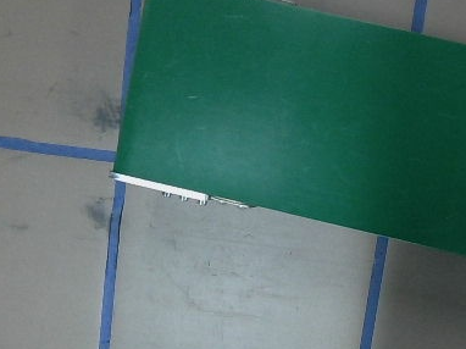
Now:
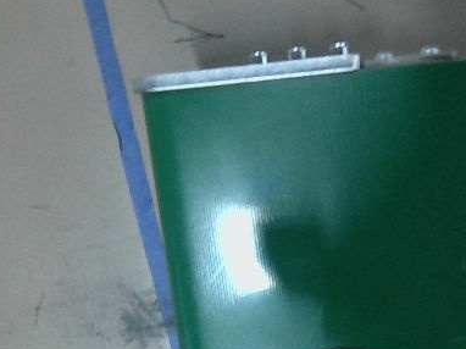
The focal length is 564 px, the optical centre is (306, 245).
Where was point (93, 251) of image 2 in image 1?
[94, 67]
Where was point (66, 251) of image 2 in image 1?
[79, 62]
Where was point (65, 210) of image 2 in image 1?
[87, 38]
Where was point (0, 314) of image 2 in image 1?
[28, 86]
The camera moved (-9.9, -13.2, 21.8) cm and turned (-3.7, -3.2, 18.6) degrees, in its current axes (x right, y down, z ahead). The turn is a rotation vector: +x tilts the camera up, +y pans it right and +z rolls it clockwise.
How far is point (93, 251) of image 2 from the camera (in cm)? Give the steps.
In image 1: (94, 67)
Lens distortion: small
Without the rotation = (94, 67) rotated by (3.7, 3.2, -18.6) degrees = (74, 104)
Shift in y = 104 - 251 = -147 px
Pixels from centre = 104 - 245 = -141 px
Depth = (focal length * move down - pixels from centre * move ahead) / shift = (564 * (-13.2) - (-141) * 21.8) / (-147) = (-7444.8 - (-3073.8)) / (-147) = -4371 / (-147) = 29.7 cm
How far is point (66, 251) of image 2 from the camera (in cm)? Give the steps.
In image 1: (79, 62)
Lens distortion: small
Without the rotation = (79, 62) rotated by (3.7, 3.2, -18.6) degrees = (59, 104)
Shift in y = 104 - 251 = -147 px
Pixels from centre = 104 - 245 = -141 px
Depth = (focal length * move down - pixels from centre * move ahead) / shift = (564 * (-13.2) - (-141) * 21.8) / (-147) = (-7444.8 - (-3073.8)) / (-147) = -4371 / (-147) = 29.7 cm
